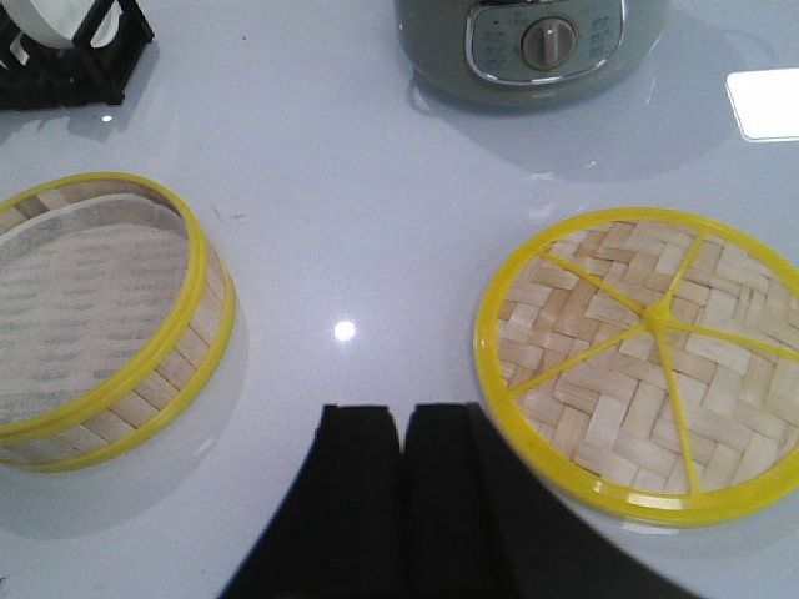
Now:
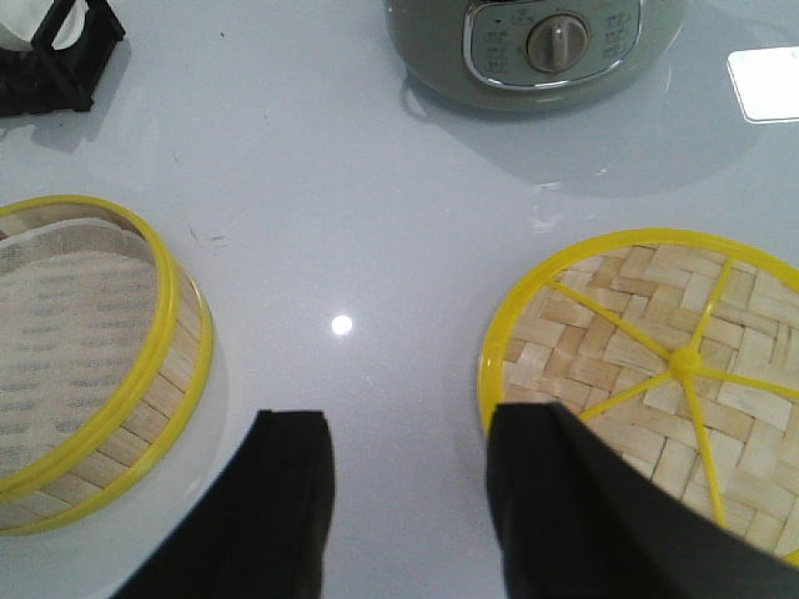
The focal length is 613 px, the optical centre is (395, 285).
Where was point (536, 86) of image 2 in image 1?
[531, 82]
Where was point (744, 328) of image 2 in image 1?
[711, 289]
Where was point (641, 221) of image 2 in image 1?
[624, 203]
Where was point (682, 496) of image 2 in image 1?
[652, 430]
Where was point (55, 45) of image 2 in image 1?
[93, 43]
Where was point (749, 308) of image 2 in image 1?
[716, 273]
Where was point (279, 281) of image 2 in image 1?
[294, 254]
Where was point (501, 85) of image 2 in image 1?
[499, 81]
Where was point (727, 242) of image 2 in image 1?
[699, 219]
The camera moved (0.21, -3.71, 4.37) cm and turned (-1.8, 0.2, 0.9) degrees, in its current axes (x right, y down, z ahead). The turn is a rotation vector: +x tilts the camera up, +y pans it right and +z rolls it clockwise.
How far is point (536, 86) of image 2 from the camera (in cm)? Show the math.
Same point in image 1: (531, 82)
Lens distortion: small
Corrected for the turn = (531, 82) rotated by (1.8, -0.2, -0.9) degrees = (527, 58)
Parallax in y = 58 - 86 = -28 px
Pixels from centre = 58 - 285 = -227 px
Depth = (focal length · move down - pixels from centre · move ahead) / parallax = (613 · (-3.71) - (-227) · 4.37) / (-28) = (-2274.23 - (-991.99)) / (-28) = -1282.24 / (-28) = 45.8 cm
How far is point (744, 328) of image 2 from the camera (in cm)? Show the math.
Same point in image 1: (711, 289)
Lens distortion: small
Corrected for the turn = (711, 289) rotated by (1.8, -0.2, -0.9) degrees = (708, 265)
Parallax in y = 265 - 328 = -63 px
Pixels from centre = 265 - 285 = -20 px
Depth = (focal length · move down - pixels from centre · move ahead) / parallax = (613 · (-3.71) - (-20) · 4.37) / (-63) = (-2274.23 - (-87.4)) / (-63) = -2186.83 / (-63) = 34.7 cm
